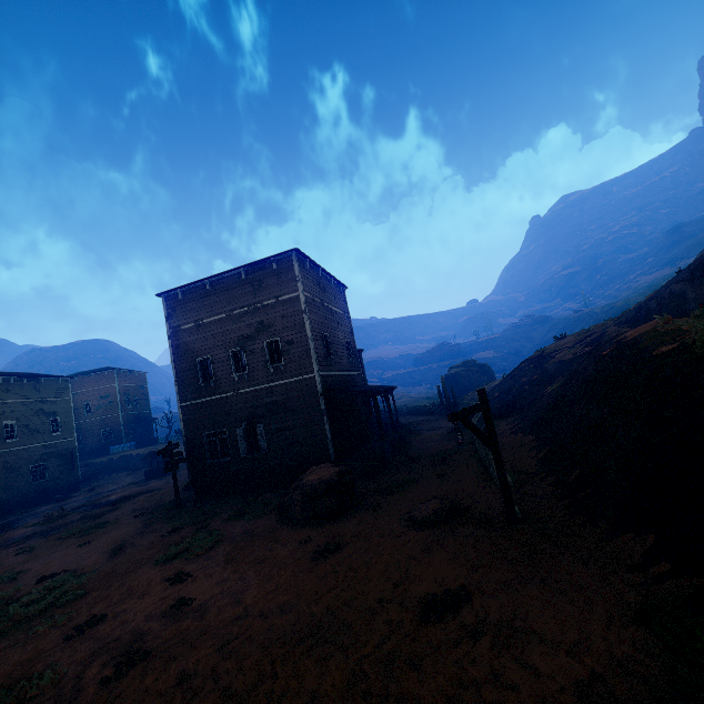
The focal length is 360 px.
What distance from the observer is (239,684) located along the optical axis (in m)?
5.14

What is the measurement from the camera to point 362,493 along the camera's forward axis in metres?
13.3

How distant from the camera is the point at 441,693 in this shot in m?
4.35

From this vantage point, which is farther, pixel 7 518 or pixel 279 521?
pixel 7 518

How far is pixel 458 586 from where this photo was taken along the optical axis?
6197mm

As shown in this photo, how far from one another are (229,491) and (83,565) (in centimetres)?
604

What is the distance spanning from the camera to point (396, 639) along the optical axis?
5.39 m

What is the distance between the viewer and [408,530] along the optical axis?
9.17 metres

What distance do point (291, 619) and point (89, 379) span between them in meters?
53.6

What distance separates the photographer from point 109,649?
6.76 m

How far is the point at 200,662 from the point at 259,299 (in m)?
14.3

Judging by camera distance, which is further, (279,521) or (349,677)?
(279,521)

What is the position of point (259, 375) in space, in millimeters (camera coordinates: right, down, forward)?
(-4574, 1187, 17515)

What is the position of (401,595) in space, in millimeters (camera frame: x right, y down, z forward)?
(898, 4447, 6485)

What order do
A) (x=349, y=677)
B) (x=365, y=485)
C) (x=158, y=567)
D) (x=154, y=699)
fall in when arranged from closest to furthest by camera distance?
(x=349, y=677)
(x=154, y=699)
(x=158, y=567)
(x=365, y=485)

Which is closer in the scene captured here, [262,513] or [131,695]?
[131,695]

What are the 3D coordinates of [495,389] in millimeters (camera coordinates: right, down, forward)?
(11692, 3047, 28898)

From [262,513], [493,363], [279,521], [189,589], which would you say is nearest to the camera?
[189,589]

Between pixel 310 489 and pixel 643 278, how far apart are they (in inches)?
3797

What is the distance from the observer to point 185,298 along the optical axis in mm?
18970

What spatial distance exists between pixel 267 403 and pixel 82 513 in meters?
14.8

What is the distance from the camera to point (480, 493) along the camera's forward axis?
10.3 meters

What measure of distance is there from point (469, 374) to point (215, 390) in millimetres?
44263
